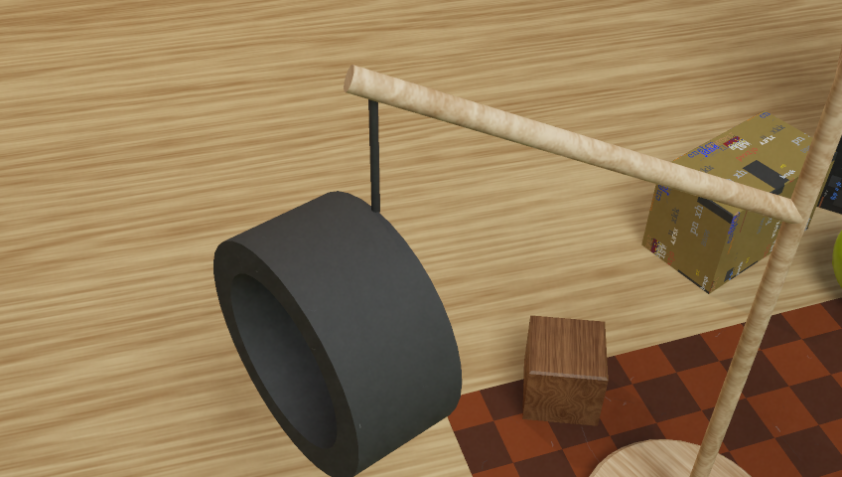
Am I right that the block at x=565, y=371 is wider than 30 mm? -> Yes.
Where along the depth axis is the roll of tape, counting from the camera? Answer in a sentence. -> The camera's distance to the roll of tape comes out to 327 mm.
From this vantage point, how far off is the box at x=722, y=230? Answer in a sentence. -> Measured from the camera, the box at x=722, y=230 is 663 mm away.
